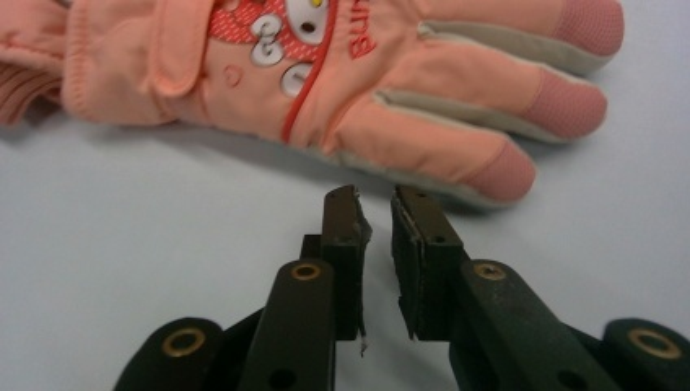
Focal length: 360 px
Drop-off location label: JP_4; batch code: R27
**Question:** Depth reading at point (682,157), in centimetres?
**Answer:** 12.6 centimeters.

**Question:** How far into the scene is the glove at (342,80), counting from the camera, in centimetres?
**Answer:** 12.1 centimeters.

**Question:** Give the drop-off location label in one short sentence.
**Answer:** The drop-off location label is JP_4.

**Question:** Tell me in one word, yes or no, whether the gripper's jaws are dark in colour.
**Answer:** Yes

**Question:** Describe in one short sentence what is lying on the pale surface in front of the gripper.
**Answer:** A peach-coloured glove is lying on the pale surface.

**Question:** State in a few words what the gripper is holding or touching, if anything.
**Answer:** Nothing, the jaws are empty.

